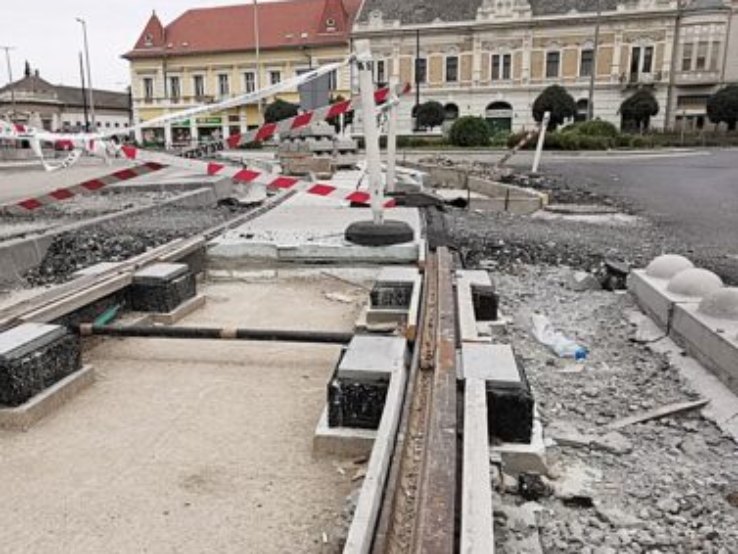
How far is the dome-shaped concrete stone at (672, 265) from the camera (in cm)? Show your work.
Edges: (647, 274), (685, 256)
Physical size ≈ 32.3 cm
Apparent size = √((685 − 647)² + (274 − 256)²) = 42 px
Focal length ≈ 680 px
Distance = focal length × physical size ÷ apparent size = 680 × 32.3 ÷ 42 = 523.0 cm
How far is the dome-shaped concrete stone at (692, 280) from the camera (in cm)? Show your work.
Edges: (669, 279), (722, 286)
Physical size ≈ 36.7 cm
Apparent size = √((722 − 669)² + (286 − 279)²) = 53 px
Distance = focal length × physical size ÷ apparent size = 680 × 36.7 ÷ 53 = 470.9 cm
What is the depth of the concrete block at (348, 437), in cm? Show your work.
Edges: (314, 428), (370, 452)
Physical size ≈ 27.0 cm
Apparent size = √((370 − 314)² + (452 − 428)²) = 61 px
Distance = focal length × physical size ÷ apparent size = 680 × 27.0 ÷ 61 = 301.0 cm
